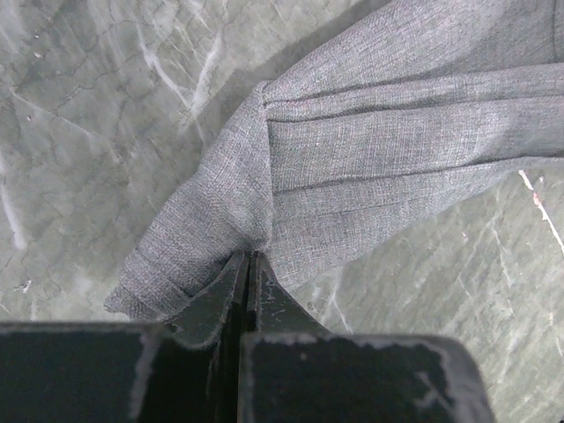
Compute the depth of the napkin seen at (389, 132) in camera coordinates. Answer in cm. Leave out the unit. 16.4
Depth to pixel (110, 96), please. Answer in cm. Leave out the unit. 13.7
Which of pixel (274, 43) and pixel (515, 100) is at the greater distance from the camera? pixel (515, 100)
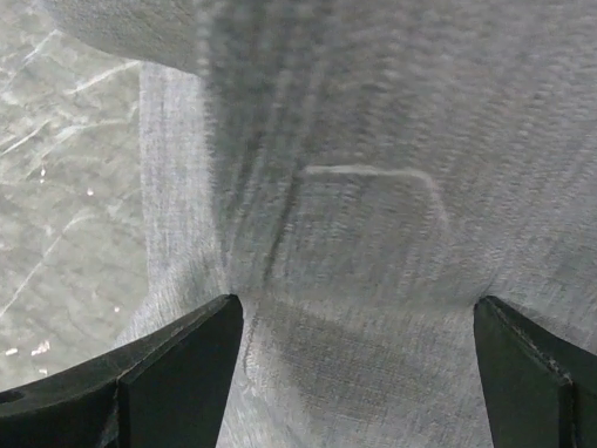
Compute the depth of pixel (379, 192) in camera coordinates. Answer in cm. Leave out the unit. 13.3
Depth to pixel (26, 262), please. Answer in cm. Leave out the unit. 24.6
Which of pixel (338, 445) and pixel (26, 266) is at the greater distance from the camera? pixel (26, 266)
